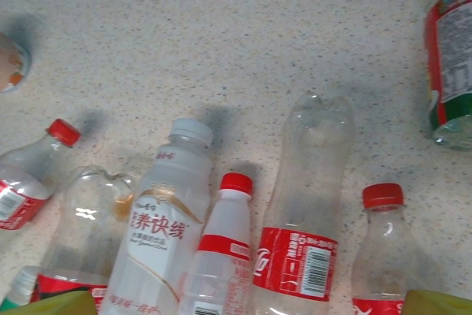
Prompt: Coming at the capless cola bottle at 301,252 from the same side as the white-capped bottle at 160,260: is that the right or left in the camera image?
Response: Left.

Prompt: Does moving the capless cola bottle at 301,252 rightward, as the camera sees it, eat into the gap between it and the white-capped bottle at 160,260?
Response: No.

